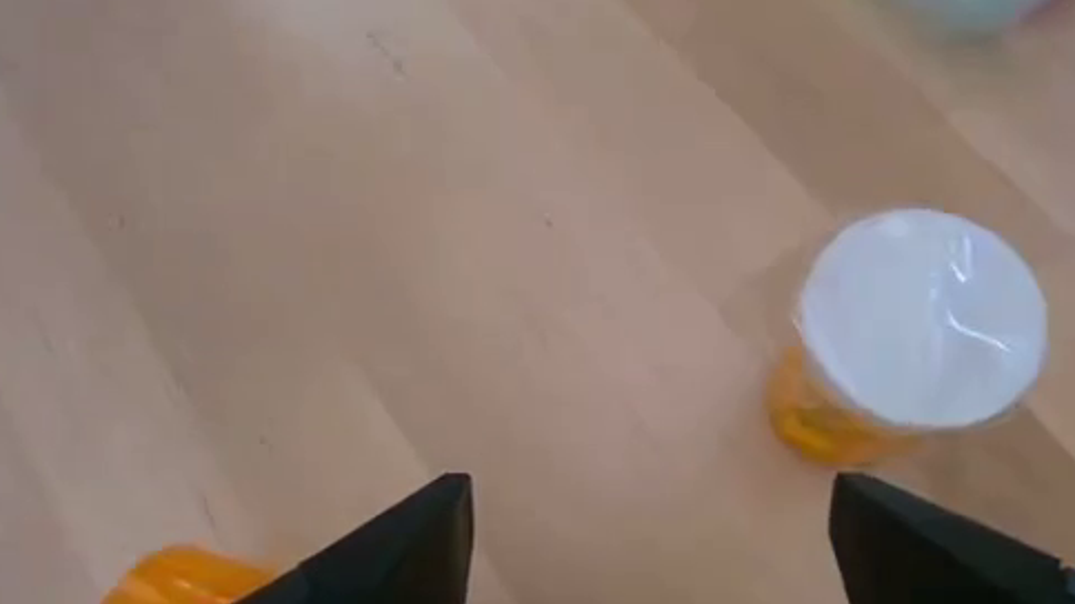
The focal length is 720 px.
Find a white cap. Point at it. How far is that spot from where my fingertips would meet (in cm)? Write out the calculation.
Where the fingertips would meet: pixel (657, 507), depth ≈ 10.9 cm
White cap: pixel (922, 311), depth ≈ 13.6 cm
Forward = object depth - fingertip depth = 13.6 - 10.9 = 2.7 cm
Right of the fingertips ≈ 5.3 cm
Down from the fingertips ≈ -3.2 cm
Total distance = √(forward² + right² + down²) = √(2.7² + 5.3² + (-3.2)²) = 6.8 cm
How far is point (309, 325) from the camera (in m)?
0.221
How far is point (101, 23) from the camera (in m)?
0.258
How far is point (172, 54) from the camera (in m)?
0.252
